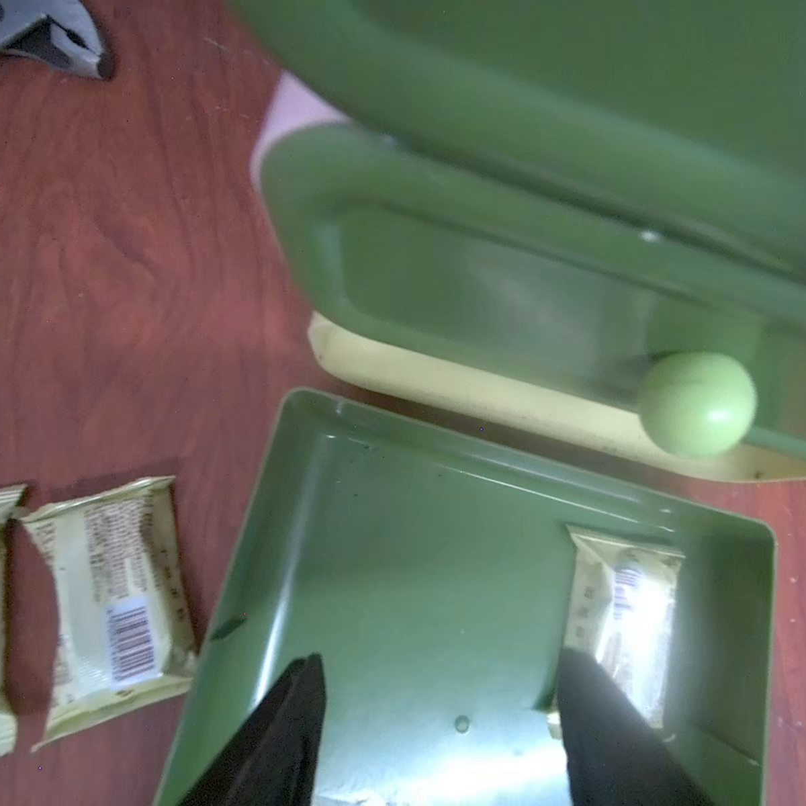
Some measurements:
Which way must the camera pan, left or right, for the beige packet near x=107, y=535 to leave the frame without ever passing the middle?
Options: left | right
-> right
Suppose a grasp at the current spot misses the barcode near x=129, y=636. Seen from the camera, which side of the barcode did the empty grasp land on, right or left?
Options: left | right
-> right
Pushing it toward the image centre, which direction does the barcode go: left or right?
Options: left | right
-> right
